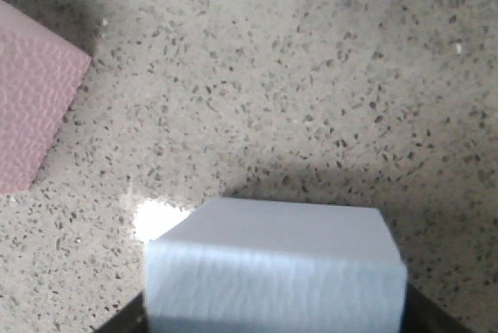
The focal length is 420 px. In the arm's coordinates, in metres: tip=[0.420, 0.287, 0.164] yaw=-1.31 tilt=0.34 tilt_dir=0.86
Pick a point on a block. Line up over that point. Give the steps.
Block: pixel (272, 295)
Spot straight below the gripper: (284, 314)
Error right in the picture ≈ 0.001 m
Error up in the picture ≈ 0.012 m
Picture right, in the arm's axes = (cos(yaw), sin(yaw)) = (cos(-1.31), sin(-1.31)) = (0.258, -0.966)
Picture up, in the arm's axes = (-sin(yaw), cos(yaw)) = (0.966, 0.258)
Move = error right × picture right + error up × picture up = 0.001 × (0.258, -0.966) + 0.012 × (0.966, 0.258) = (0.012, 0.002) m
New position = tip + move = (0.420, 0.287) + (0.012, 0.002) = (0.432, 0.289) m
Distance to move = √(0.012² + 0.002²) = 0.012 m
Already lined up (within 0.02 m)? 0.012 < 0.02, so yes
